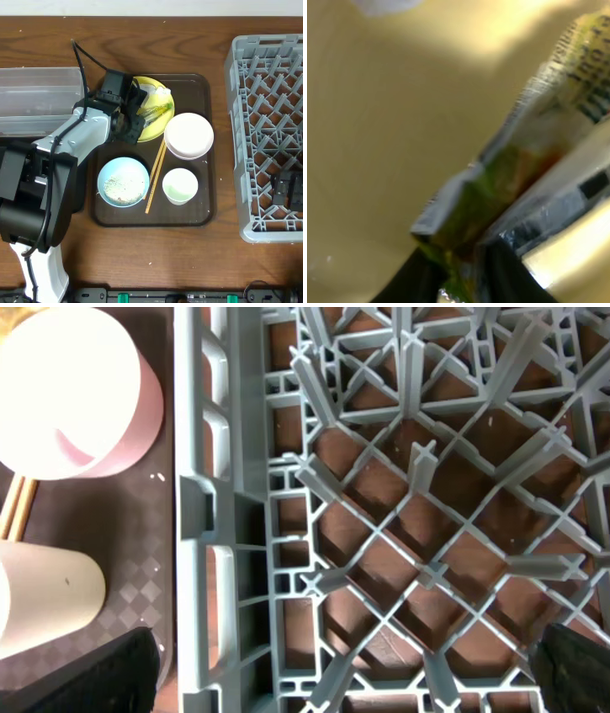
I want to know how far the white bowl at x=65, y=396 is from the camera. Measure in inches.
roughly 11.7 inches
Please state the horizontal and vertical adjustment that aligns the gripper's axis with the white bowl at x=65, y=396. Measure in inches.
8.5 inches to the left; 1.4 inches up
